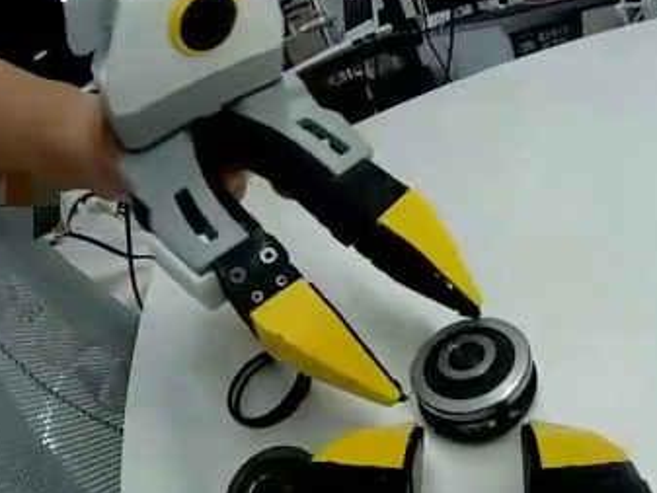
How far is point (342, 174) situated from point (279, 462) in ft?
0.339

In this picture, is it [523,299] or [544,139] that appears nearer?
[523,299]

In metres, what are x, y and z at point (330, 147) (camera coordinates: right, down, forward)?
(0.000, -0.038, 0.159)

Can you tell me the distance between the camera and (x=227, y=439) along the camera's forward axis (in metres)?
0.170

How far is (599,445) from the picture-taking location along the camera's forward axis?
0.071 m

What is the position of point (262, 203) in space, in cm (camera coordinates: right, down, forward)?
(-7.2, -4.4, 43.7)

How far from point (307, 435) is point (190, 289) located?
0.072 meters

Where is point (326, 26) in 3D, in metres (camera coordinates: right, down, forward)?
(-0.144, -2.170, 3.733)

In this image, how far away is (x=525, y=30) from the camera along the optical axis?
1642 mm

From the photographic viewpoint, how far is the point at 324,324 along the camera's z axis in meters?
0.122

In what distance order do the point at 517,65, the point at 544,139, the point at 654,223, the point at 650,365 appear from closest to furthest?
the point at 650,365 → the point at 654,223 → the point at 544,139 → the point at 517,65

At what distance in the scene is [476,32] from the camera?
1.775 metres

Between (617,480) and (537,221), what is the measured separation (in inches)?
6.56

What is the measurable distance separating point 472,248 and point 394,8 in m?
0.609

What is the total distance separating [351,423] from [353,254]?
12.7 cm

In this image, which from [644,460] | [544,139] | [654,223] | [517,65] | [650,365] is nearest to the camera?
[644,460]

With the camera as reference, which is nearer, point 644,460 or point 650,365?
point 644,460

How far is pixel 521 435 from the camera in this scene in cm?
10.0

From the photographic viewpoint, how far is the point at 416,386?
0.129 meters

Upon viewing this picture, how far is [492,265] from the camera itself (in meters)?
0.188

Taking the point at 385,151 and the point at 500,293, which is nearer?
the point at 500,293

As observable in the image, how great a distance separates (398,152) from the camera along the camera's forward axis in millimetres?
392

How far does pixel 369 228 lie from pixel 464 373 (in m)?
0.059
